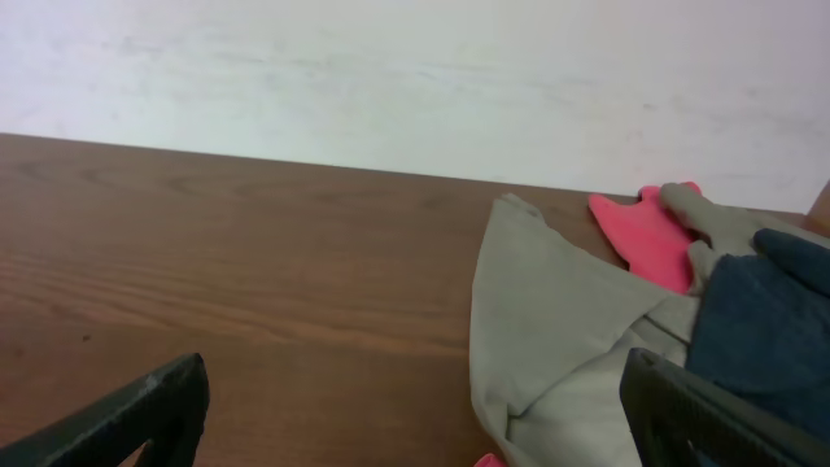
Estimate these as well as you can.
Distance from the jaw tips to the blue cloth at pixel (759, 350) along the approach axis? Tell me briefly. Still 16.8 centimeters.
Say whether the arm needs to shift left or right to align with the blue cloth at pixel (759, 350). Tell me briefly. Right!
